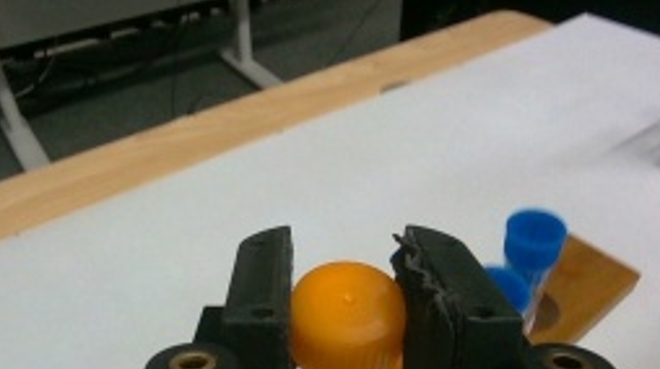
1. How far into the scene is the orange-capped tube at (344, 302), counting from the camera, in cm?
9 centimeters.
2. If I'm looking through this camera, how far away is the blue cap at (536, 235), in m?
0.16 meters.
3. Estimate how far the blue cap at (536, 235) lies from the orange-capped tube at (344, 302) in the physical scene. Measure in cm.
9 centimeters.
